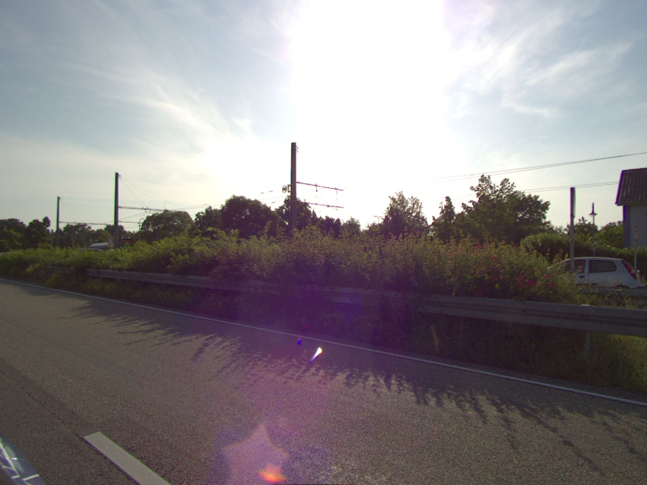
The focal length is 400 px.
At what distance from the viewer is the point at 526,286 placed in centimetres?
585

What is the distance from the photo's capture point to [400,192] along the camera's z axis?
6344 centimetres

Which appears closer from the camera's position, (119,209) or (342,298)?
(342,298)

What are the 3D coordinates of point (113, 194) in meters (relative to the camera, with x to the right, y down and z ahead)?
(-26.04, -5.81, 49.79)

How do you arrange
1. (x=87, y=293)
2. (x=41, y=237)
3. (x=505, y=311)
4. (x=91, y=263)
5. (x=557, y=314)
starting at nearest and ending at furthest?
(x=557, y=314) → (x=505, y=311) → (x=87, y=293) → (x=91, y=263) → (x=41, y=237)

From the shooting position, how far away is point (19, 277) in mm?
19652

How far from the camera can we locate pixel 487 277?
5949 mm

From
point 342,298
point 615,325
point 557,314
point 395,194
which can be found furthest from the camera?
point 395,194

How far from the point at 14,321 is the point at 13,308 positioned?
240cm

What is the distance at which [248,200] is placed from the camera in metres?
52.9

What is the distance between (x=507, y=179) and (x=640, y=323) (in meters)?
49.2

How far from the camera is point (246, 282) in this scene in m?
9.13

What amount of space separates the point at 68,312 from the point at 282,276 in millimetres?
5570

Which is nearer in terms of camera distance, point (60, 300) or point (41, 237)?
point (60, 300)

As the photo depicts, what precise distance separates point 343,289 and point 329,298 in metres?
0.35

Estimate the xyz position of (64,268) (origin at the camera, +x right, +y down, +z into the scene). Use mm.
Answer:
(-10950, 1058, 16888)

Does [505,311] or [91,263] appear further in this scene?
[91,263]

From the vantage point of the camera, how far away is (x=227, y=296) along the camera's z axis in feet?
33.3

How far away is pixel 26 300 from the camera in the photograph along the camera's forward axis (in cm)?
1198

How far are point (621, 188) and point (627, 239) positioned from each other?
15.6 ft

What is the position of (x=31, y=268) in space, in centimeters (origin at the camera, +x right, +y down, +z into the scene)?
(-1362, 120, 1863)

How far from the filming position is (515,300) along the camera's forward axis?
5.45 meters

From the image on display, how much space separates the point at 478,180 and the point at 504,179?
3.00 metres
